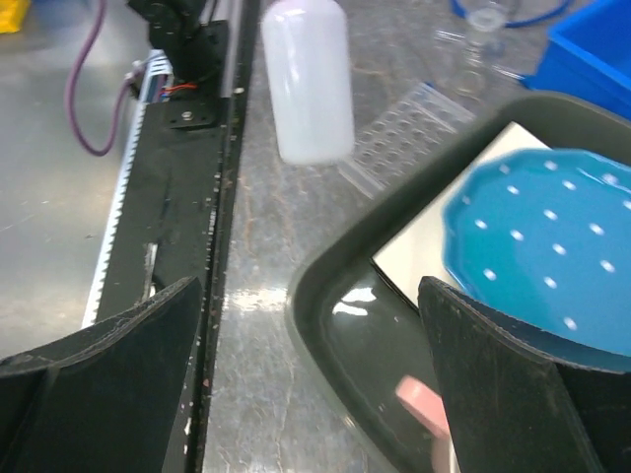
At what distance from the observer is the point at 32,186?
0.479 metres

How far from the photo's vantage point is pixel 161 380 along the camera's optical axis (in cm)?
11.2

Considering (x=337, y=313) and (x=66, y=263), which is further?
(x=66, y=263)

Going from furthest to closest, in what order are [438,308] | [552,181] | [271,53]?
1. [552,181]
2. [271,53]
3. [438,308]

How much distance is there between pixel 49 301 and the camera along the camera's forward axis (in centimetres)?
40.6

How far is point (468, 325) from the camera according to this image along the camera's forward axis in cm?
10.4

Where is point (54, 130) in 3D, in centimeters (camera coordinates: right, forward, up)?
(-35.3, 52.0, 14.6)

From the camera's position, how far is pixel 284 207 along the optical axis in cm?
42.2

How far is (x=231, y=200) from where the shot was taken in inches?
17.27

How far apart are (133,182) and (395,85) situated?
0.341 metres

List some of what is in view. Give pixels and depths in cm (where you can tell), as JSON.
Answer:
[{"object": "clear rack", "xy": [404, 139]}, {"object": "bottle", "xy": [308, 79], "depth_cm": 25.5}, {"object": "small clear beaker", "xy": [483, 25]}]

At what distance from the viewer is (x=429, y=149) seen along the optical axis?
39.5cm

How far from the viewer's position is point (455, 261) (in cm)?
30.6

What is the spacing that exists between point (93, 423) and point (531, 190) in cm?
36.2

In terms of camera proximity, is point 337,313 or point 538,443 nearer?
point 538,443

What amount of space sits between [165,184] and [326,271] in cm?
23.4

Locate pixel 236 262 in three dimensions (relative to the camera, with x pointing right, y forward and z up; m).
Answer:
(-0.081, 0.401, -0.026)

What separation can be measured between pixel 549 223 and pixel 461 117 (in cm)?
14.4
